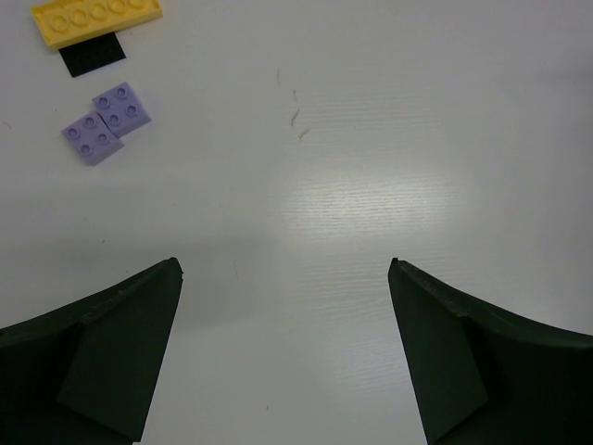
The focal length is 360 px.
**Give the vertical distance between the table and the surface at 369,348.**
0.0 inches

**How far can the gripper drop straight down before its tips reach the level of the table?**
7.4 inches

